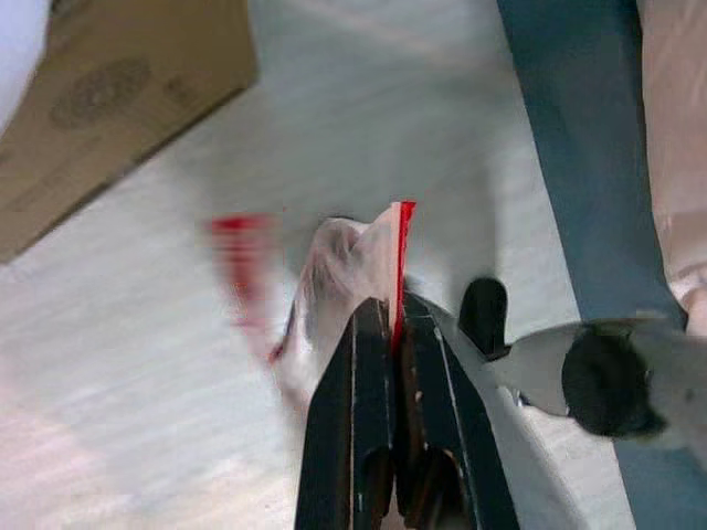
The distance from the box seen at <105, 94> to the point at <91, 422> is 45.6 centimetres.
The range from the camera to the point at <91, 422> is 60.5 centimetres.
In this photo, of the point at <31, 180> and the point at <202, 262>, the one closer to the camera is the point at <31, 180>.
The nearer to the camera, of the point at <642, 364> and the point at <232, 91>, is the point at <642, 364>.
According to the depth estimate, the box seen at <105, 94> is 36.1 centimetres from the camera.
